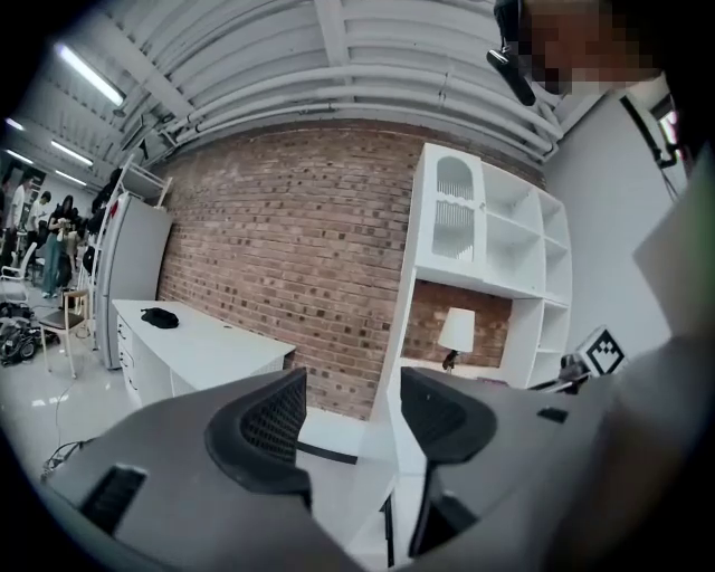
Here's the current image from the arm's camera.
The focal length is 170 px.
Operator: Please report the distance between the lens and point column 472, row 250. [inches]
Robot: 23.8 inches
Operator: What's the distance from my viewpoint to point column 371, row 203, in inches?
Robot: 39.2 inches
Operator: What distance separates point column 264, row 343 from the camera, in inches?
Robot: 34.6 inches
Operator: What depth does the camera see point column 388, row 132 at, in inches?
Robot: 41.2 inches
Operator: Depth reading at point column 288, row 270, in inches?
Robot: 39.6 inches
